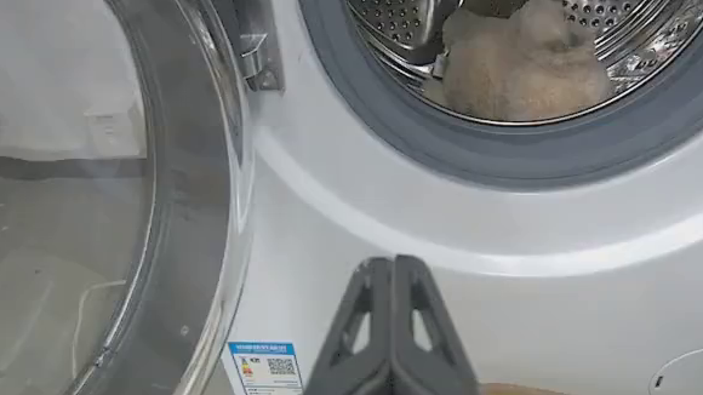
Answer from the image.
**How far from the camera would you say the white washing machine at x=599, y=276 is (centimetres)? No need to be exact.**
50 centimetres

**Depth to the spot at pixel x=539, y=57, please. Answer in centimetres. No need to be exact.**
57 centimetres

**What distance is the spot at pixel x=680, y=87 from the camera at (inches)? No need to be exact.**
17 inches

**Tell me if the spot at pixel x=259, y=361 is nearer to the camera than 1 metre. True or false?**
true

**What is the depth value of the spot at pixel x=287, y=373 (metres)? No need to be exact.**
0.63 metres

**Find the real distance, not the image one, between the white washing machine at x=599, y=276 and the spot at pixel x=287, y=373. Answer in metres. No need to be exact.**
0.33 metres

